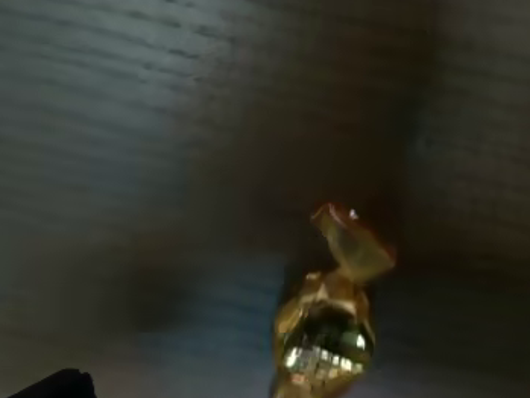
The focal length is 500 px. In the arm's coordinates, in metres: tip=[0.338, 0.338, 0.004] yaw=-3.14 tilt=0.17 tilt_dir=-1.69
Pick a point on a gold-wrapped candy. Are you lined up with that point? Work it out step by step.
Gold-wrapped candy: at (324, 341)
Where the gripper would land: (331, 373)
Gap right in the picture: about -0.002 m
Gap up in the picture: about 0.007 m
Picture right, in the arm's axes = (cos(yaw), sin(yaw)) = (cos(-3.14), sin(-3.14)) = (-1.000, -0.002)
Picture up, in the arm's axes = (-sin(yaw), cos(yaw)) = (0.002, -1.000)
Move = gap right * picture right + gap up * picture up = -0.002 * (-1.000, -0.002) + 0.007 * (0.002, -1.000) = (0.002, -0.007) m
Goal = tip + move = (0.338, 0.338) + (0.002, -0.007) = (0.340, 0.331) m
Length of the move = sqrt(0.002^2 + (-0.007)^2) = 0.007 m
Lined up (within 0.02 m)? 0.007 < 0.02, so yes
